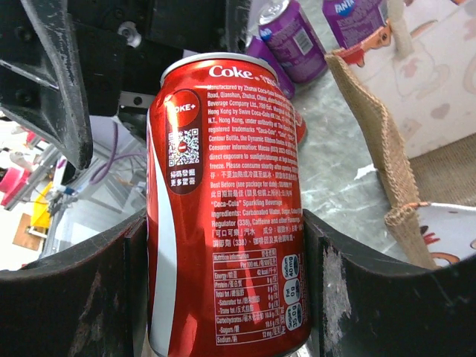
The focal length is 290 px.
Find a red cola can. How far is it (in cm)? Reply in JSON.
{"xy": [243, 232], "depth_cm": 9.4}
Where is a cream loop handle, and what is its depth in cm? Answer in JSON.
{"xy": [396, 16], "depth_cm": 18.6}
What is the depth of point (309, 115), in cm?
41.1
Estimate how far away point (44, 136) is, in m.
0.135
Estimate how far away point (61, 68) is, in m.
0.116
